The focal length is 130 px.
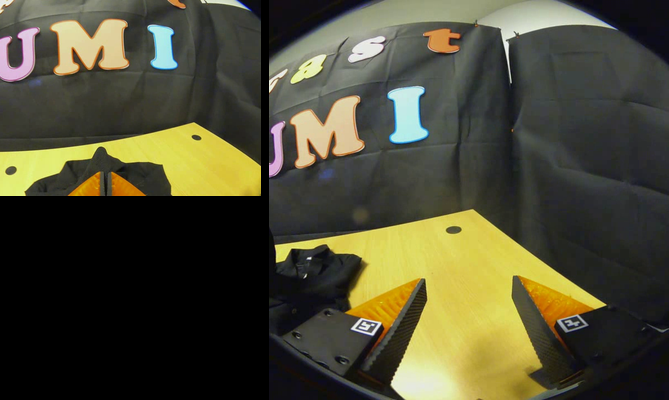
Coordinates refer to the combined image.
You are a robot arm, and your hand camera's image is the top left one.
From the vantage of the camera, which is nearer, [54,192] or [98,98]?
[54,192]

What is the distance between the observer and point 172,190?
0.262 metres

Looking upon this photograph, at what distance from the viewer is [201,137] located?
0.552m

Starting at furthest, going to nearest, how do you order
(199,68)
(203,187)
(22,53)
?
(199,68) > (22,53) > (203,187)

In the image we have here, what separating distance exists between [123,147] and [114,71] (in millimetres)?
367

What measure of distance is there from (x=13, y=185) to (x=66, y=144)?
40.1cm

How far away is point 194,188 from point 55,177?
421mm

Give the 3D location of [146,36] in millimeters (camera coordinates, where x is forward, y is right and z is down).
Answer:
(561, 89, -337)

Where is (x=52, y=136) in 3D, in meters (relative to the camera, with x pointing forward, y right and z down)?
(0.541, -0.387, 0.212)

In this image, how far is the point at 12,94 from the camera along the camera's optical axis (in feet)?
1.391

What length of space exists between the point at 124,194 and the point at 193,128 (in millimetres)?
670

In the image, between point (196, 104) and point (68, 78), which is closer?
point (68, 78)

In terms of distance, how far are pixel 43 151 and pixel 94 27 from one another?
63.6 cm

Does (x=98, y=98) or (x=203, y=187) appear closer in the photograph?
(x=203, y=187)

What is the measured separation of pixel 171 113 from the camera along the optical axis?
659mm

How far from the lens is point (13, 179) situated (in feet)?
0.644

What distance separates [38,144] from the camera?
20.21 inches

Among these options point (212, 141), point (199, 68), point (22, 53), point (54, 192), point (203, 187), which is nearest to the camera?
point (54, 192)

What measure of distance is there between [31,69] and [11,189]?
1.800ft

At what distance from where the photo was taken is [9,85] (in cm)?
41.1

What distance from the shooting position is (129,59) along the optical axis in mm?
572

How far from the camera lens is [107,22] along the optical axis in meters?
0.489

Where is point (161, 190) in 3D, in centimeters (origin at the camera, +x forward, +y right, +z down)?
(23.9, 9.3, 25.2)
